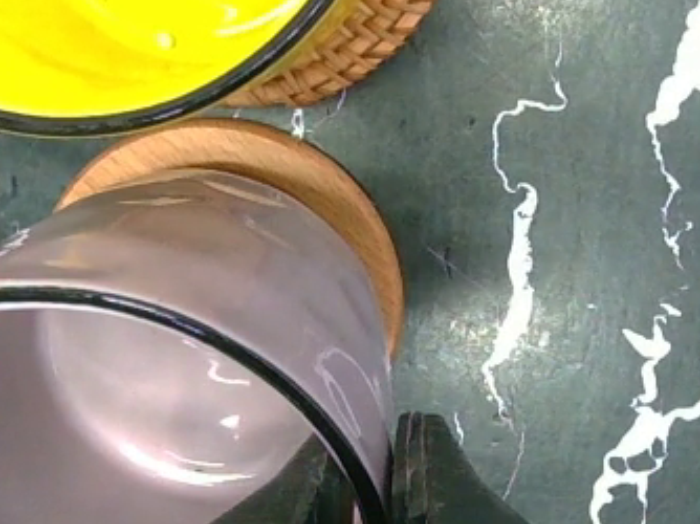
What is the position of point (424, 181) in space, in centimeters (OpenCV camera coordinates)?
(1.8, -1.9, 20.3)

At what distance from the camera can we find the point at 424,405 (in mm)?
219

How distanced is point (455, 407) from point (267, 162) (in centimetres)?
8.1

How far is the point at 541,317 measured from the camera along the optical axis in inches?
8.27

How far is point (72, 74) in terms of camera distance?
0.134m

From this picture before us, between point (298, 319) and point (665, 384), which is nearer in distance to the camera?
point (298, 319)

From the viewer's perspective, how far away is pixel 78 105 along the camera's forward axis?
0.113 m

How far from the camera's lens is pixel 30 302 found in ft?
0.344

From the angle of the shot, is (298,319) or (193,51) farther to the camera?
(193,51)

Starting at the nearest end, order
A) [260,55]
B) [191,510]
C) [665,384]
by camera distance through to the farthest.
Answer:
1. [260,55]
2. [191,510]
3. [665,384]

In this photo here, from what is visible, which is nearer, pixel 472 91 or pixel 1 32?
pixel 1 32

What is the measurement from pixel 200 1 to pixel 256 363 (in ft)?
0.362

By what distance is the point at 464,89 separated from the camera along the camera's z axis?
0.197 metres

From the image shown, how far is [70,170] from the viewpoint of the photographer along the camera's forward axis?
0.209 m

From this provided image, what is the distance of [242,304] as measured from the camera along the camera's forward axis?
11.5 centimetres

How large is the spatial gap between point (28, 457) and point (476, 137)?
0.121 m

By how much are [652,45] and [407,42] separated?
0.187 ft

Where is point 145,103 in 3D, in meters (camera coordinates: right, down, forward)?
(-0.026, -0.020, 0.111)

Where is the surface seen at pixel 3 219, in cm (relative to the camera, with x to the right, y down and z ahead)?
(-8.6, -1.0, 21.4)

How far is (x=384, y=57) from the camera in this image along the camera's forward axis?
192mm

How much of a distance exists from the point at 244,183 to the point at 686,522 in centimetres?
15.6

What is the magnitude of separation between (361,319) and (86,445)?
6.8 centimetres

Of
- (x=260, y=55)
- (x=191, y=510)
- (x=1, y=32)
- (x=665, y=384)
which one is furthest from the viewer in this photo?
(x=665, y=384)
